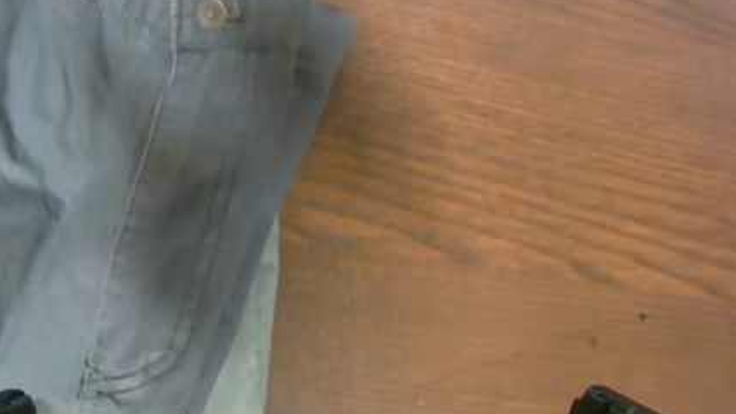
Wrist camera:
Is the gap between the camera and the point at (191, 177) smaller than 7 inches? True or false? false
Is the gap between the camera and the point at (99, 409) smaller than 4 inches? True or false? false
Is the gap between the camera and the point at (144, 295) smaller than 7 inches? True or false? false
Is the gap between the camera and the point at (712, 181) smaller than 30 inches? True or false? true
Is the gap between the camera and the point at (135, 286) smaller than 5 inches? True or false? false
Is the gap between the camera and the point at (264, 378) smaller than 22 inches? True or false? true
